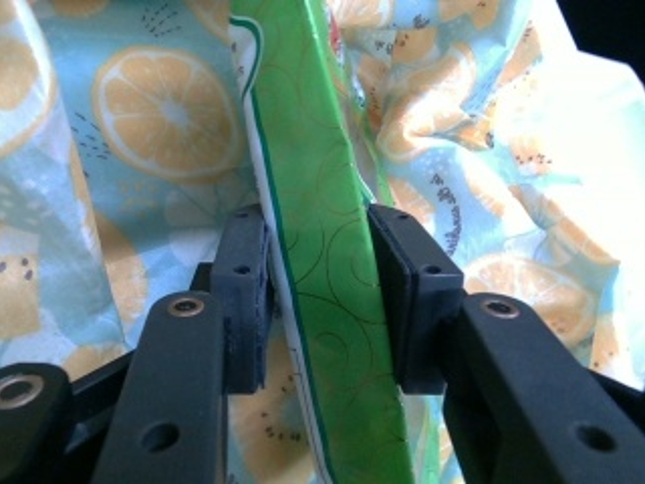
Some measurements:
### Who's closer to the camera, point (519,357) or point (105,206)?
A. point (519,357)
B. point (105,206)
A. point (519,357)

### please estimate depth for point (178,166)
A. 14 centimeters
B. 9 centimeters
A. 14 centimeters

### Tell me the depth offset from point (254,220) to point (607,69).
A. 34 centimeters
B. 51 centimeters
A. 34 centimeters

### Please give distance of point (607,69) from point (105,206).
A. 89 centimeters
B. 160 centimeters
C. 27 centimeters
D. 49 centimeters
D. 49 centimeters

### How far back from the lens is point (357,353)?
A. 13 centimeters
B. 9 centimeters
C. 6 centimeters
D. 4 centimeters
B. 9 centimeters

